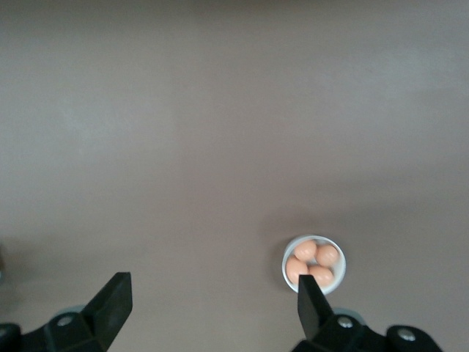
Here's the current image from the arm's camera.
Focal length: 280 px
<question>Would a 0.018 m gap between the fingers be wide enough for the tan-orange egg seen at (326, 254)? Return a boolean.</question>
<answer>False</answer>
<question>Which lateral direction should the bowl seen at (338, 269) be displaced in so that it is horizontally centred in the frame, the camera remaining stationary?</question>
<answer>left</answer>
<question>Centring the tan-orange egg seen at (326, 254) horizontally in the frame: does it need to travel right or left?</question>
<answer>left</answer>
